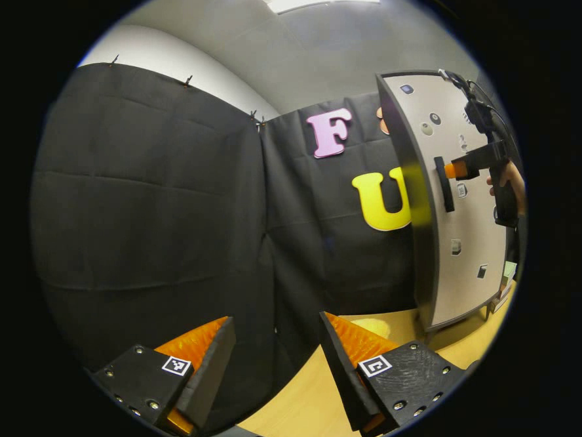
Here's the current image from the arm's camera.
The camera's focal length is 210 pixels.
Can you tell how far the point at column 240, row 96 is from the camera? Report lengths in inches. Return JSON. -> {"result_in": 76.9}
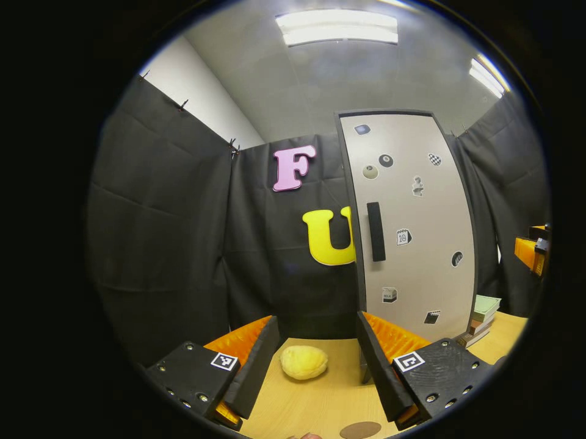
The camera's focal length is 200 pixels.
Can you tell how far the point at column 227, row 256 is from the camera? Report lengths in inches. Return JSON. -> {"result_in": 44.0}
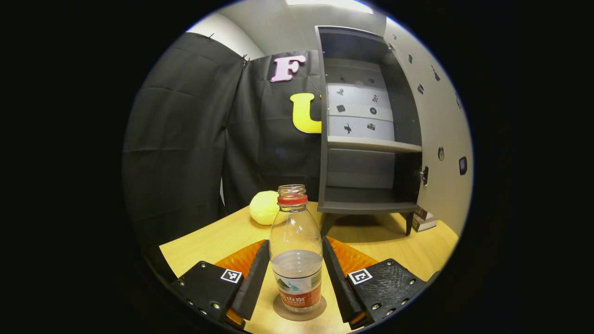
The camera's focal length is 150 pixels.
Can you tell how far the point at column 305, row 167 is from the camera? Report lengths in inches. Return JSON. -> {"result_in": 34.5}
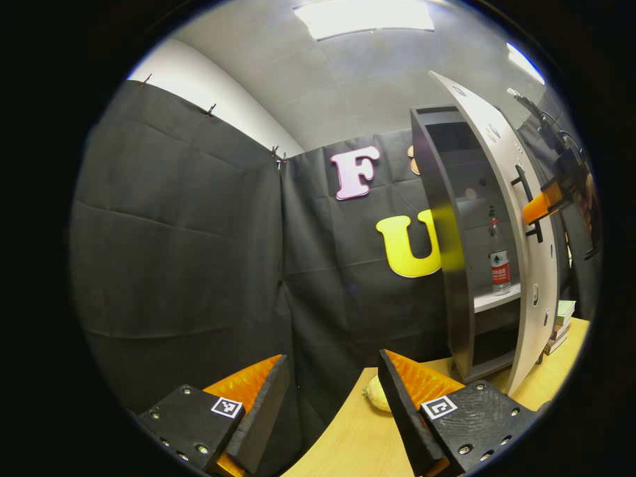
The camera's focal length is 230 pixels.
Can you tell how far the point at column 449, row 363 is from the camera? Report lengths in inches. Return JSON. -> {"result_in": 25.2}
